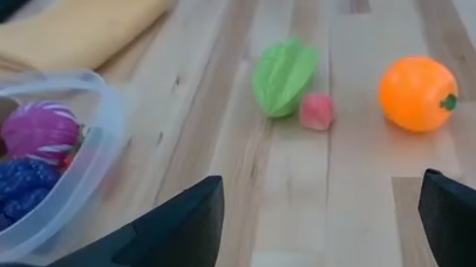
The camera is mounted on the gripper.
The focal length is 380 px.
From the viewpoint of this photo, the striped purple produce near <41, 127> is 27.0 cm away.
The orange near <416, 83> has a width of 5.5 cm.
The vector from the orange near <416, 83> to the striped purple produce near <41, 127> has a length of 26.8 cm.
